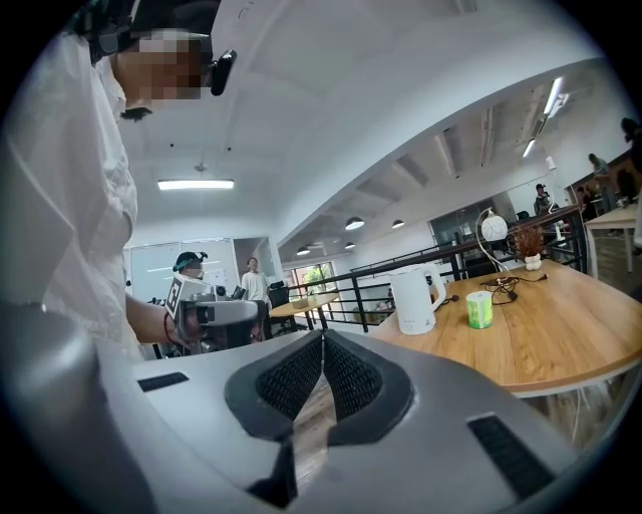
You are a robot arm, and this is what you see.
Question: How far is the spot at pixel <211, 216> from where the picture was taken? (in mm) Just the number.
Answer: 3066

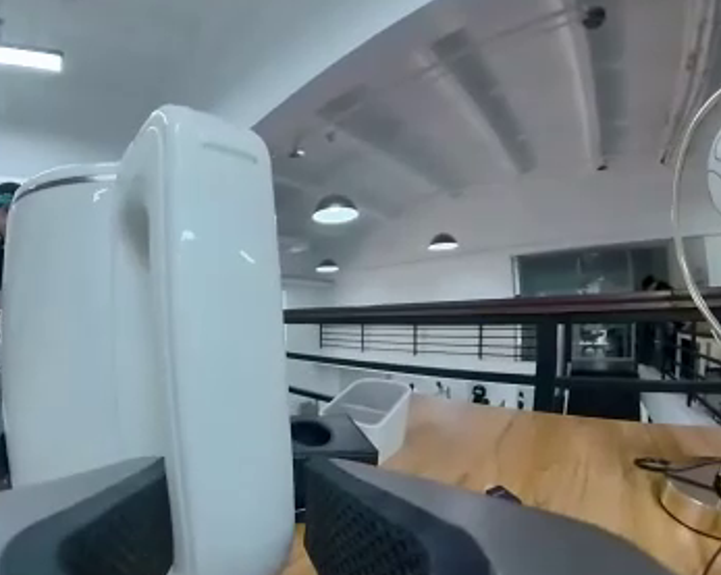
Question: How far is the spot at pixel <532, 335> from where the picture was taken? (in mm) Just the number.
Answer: 6156

